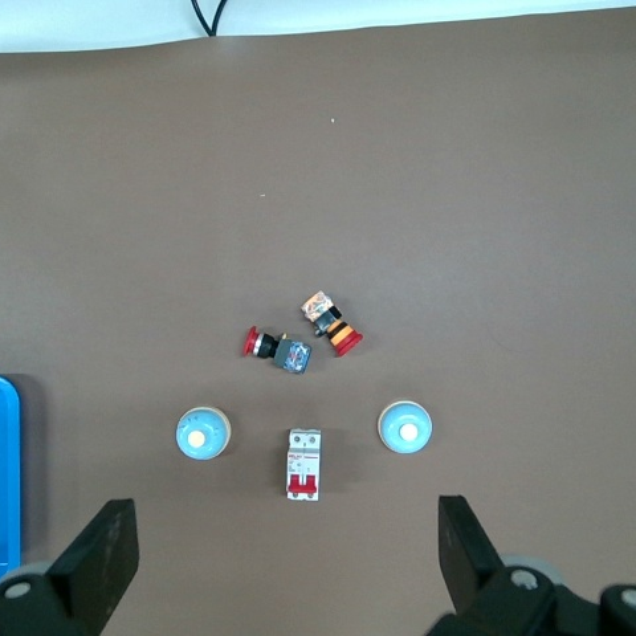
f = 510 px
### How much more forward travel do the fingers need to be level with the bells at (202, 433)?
0.415 meters

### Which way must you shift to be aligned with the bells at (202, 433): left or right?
left

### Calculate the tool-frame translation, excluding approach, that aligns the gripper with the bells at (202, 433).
0.122 meters left, 0.120 meters down

